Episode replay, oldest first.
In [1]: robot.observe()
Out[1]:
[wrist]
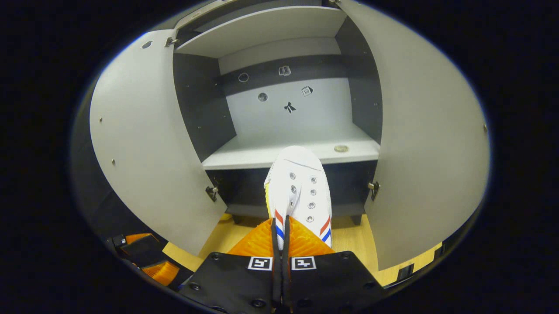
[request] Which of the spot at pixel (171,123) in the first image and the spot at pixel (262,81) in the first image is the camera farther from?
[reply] the spot at pixel (262,81) in the first image
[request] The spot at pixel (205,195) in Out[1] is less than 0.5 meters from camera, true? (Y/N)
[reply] Y
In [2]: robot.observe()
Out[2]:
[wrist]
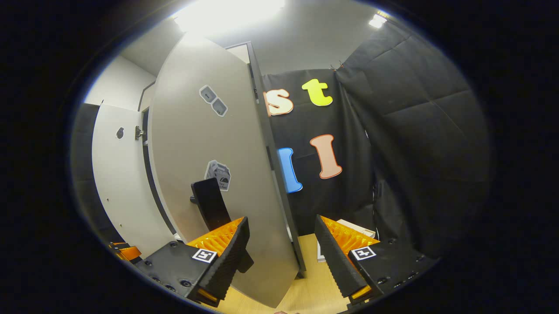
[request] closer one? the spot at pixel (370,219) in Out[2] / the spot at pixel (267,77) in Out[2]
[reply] the spot at pixel (370,219) in Out[2]
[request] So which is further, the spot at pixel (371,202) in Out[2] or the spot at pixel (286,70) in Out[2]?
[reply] the spot at pixel (286,70) in Out[2]
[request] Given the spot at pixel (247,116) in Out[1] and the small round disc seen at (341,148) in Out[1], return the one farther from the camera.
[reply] the spot at pixel (247,116) in Out[1]
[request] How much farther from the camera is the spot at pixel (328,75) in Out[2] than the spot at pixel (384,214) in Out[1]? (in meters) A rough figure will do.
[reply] 0.66 meters
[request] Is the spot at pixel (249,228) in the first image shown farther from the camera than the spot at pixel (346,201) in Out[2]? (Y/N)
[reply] N
